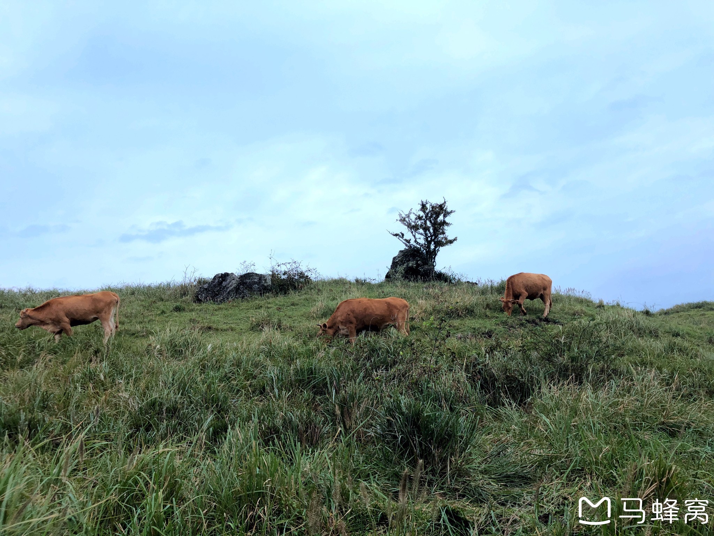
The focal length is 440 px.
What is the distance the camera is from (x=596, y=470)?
393cm

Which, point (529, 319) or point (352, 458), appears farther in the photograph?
point (529, 319)

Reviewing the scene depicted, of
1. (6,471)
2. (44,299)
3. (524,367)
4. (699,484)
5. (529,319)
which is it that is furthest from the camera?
(44,299)

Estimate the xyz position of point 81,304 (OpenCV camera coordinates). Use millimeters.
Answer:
(-6605, 883, 10648)

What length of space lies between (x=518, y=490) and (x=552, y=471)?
1.68 ft

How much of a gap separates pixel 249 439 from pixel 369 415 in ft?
4.66

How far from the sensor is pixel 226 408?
5645 mm

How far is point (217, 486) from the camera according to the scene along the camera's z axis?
329 cm

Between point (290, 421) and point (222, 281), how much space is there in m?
14.0

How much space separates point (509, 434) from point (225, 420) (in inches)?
124

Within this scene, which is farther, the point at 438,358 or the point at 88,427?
the point at 438,358

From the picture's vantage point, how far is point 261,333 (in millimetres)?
11219

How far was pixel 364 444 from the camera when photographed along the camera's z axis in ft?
15.3

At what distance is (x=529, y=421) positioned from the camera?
5391 mm

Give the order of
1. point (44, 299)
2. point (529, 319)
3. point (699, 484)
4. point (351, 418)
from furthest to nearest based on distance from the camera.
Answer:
point (44, 299) > point (529, 319) > point (351, 418) > point (699, 484)

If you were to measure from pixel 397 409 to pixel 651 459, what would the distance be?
2338 millimetres

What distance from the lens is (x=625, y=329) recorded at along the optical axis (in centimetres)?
1173

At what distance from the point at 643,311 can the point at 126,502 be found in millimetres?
19019

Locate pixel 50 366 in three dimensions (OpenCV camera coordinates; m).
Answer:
(-4.93, 1.57, 7.12)

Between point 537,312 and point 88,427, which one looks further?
point 537,312

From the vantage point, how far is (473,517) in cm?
335

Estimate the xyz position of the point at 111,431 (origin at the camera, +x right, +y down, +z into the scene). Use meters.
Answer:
(-2.56, 1.70, 4.62)

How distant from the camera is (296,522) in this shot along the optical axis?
310 cm
